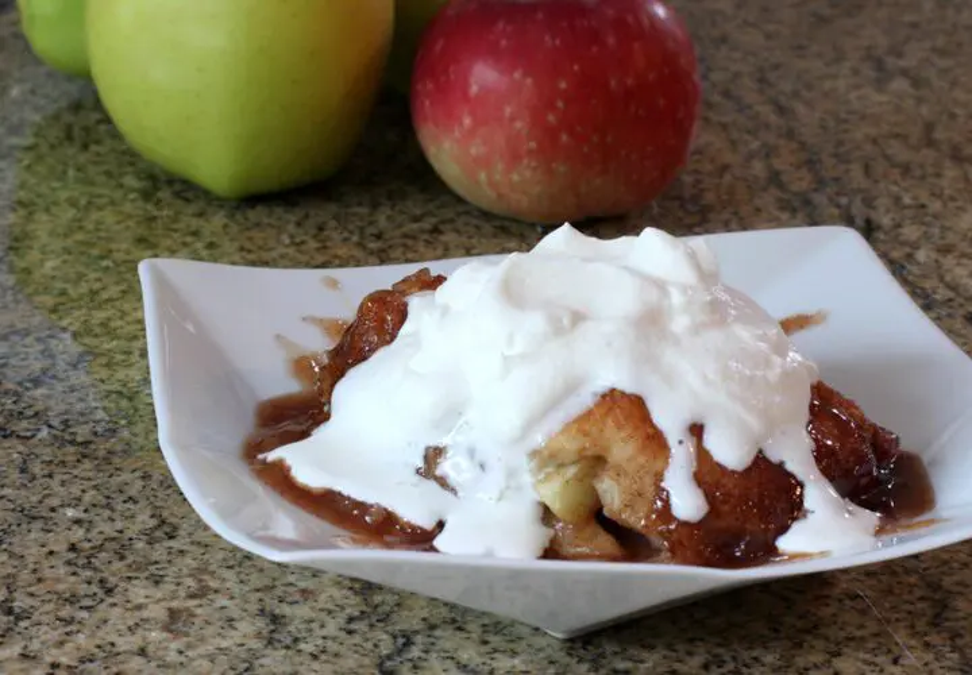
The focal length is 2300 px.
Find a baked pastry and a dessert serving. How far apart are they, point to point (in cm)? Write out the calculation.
Baked pastry: pixel (604, 447), depth: about 49.4 cm
Dessert serving: pixel (581, 420), depth: about 49.6 cm
Offset in the image plane: about 0.8 cm
Depth offset = 49.6 - 49.4 = 0.2 cm
Distance = sqrt(offset in the image plane^2 + depth offset^2) = sqrt(0.8^2 + 0.2^2) = 0.8 cm
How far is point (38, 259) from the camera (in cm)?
68.7
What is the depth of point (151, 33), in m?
0.675
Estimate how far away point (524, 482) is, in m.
0.498
